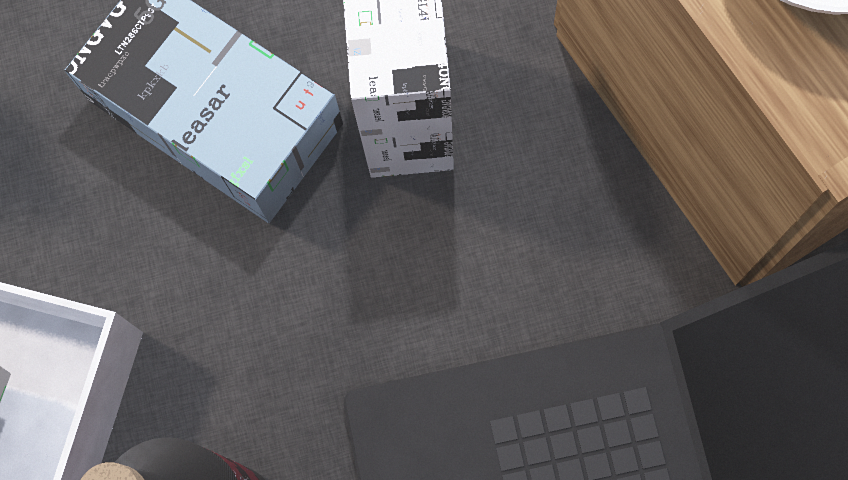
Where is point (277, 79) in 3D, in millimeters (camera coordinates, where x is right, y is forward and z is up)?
(-103, 905, 113)

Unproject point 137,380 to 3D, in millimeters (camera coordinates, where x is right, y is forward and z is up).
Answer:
(-205, 921, -101)

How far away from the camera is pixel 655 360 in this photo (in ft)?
2.950

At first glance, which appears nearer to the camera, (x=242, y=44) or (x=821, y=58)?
(x=821, y=58)

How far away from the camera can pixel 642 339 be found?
0.903 meters

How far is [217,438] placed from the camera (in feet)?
2.980

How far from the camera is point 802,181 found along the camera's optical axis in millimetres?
710

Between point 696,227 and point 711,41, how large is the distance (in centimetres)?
23.7

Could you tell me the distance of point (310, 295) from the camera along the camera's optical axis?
932 millimetres

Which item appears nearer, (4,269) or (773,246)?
(773,246)

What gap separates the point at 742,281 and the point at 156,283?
1.387 ft

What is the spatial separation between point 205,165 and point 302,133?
7.1 cm

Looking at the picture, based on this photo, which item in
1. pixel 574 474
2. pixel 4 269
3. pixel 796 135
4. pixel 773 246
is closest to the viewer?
pixel 796 135

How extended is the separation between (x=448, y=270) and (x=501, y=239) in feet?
0.148

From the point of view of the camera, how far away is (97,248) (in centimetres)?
94.6

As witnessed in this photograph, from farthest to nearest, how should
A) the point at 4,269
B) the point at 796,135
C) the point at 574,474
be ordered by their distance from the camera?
1. the point at 4,269
2. the point at 574,474
3. the point at 796,135

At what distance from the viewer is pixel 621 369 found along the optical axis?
898mm

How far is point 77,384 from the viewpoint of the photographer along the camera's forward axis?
0.918 m

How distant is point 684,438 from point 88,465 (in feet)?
1.344

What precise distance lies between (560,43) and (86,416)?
0.439 metres

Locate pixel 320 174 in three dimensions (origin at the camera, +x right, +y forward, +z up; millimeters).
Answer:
(-77, 954, 49)

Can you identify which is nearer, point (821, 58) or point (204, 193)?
point (821, 58)

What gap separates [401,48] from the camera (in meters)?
0.799
